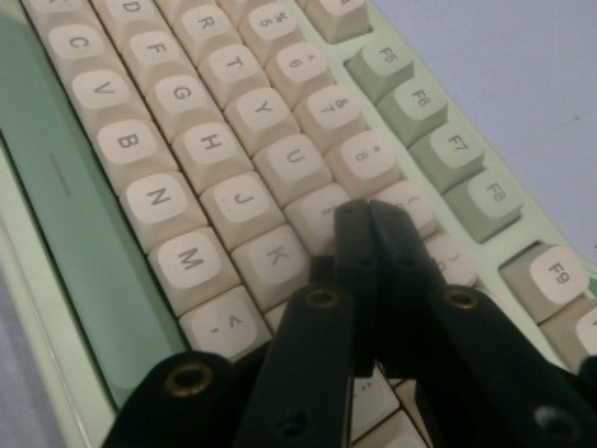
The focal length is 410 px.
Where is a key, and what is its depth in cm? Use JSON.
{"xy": [191, 264], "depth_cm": 9.8}
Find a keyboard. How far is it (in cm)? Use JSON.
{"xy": [202, 118], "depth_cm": 11.6}
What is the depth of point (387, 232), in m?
0.085
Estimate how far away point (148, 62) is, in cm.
12.0
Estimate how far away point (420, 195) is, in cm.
11.5
